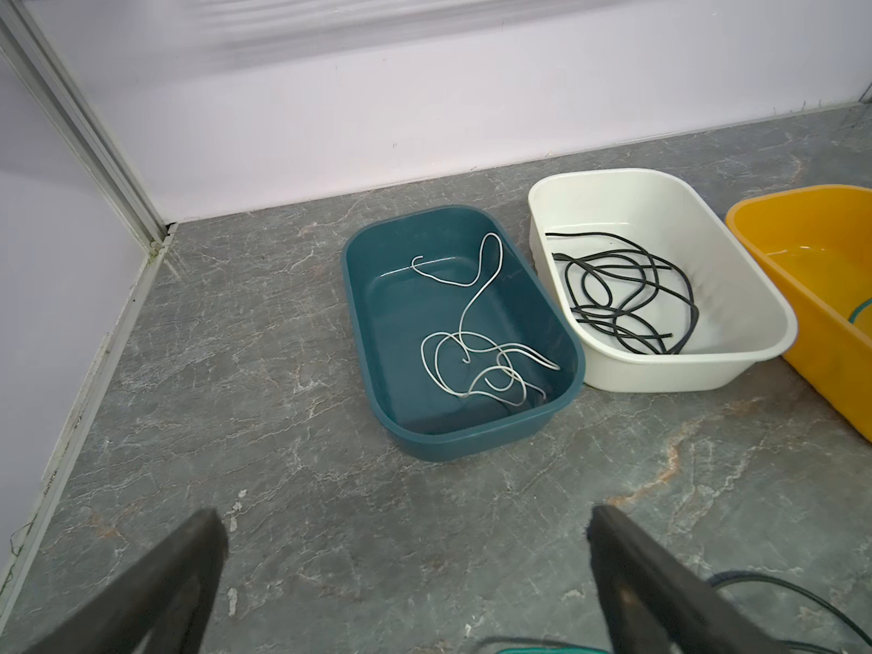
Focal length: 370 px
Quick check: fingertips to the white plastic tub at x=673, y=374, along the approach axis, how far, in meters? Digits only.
0.168
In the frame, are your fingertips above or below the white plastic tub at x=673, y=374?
Below.
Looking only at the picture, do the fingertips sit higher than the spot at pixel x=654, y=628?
Yes.
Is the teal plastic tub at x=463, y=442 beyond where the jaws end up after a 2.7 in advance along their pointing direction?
Yes.
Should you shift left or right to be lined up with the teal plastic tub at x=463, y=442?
right
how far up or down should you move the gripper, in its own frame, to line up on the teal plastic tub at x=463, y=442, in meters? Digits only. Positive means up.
-0.091
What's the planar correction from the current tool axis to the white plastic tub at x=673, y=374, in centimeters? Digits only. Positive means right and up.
[21.0, -7.0]
